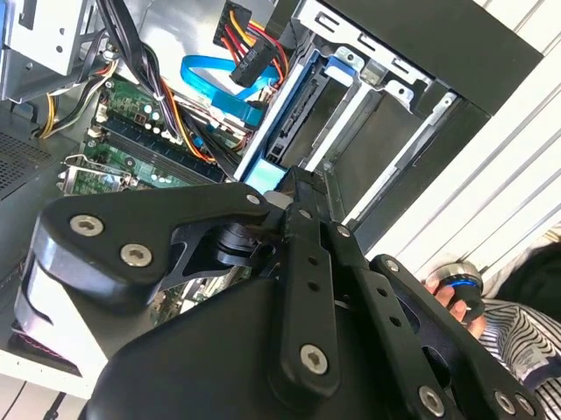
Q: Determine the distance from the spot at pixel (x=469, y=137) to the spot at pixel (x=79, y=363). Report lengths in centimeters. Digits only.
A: 20.7
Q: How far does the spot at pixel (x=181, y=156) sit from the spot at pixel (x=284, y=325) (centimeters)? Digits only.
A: 32.2
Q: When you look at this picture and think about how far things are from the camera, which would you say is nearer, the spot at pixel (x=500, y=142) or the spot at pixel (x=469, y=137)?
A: spot at pixel (x=469, y=137)
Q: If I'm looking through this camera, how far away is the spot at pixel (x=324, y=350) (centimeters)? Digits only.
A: 6.9
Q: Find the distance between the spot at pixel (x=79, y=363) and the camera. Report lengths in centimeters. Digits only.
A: 7.0
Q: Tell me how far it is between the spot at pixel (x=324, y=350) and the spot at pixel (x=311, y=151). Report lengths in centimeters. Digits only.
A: 17.2
